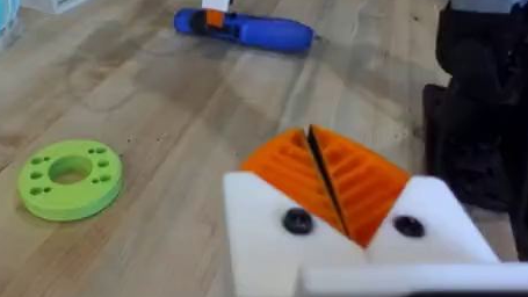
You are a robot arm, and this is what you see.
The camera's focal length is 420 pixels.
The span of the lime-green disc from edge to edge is 88 millimetres.
